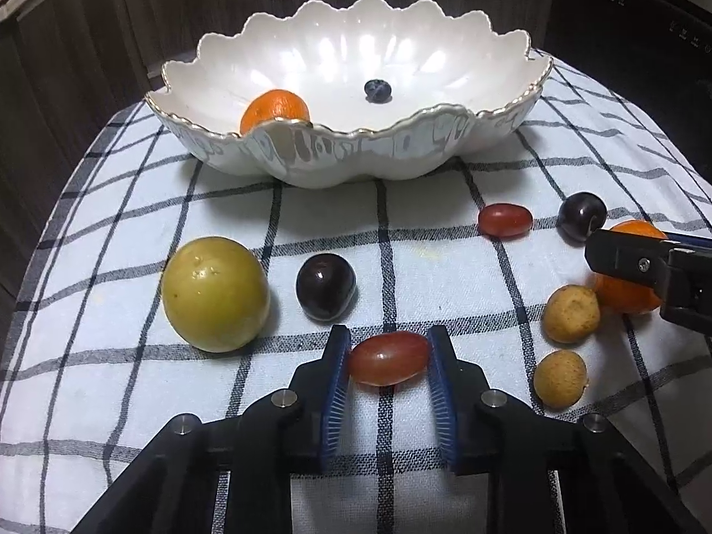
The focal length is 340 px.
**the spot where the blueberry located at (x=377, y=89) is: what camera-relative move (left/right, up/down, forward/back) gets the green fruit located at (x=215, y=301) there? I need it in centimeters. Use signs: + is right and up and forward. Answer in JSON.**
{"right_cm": 5.5, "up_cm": 14.1, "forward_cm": 13.1}

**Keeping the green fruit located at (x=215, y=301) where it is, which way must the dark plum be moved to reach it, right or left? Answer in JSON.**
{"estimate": "left"}

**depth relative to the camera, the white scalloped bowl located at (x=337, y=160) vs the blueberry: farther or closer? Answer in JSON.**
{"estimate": "closer"}

